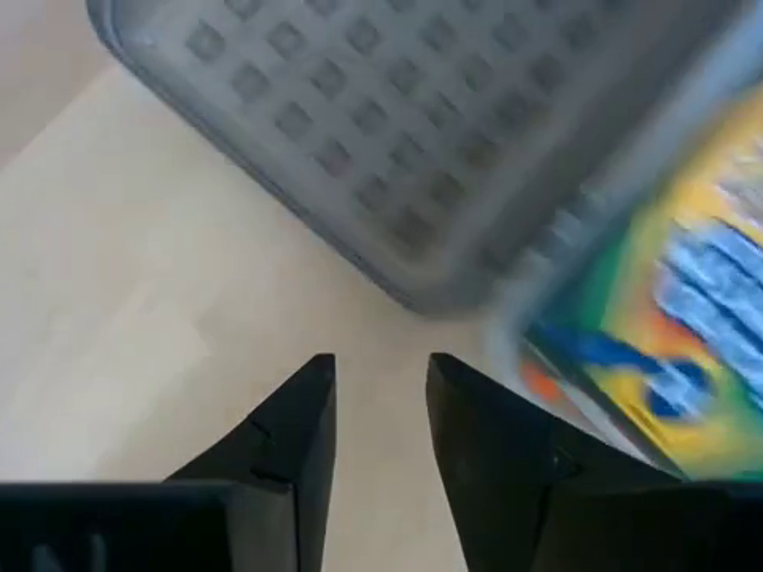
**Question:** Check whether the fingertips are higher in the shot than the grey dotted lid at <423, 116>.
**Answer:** no

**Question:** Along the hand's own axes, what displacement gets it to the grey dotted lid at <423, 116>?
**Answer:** right: 2 cm, up: 5 cm, forward: 8 cm

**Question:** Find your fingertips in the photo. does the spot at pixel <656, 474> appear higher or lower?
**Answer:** lower

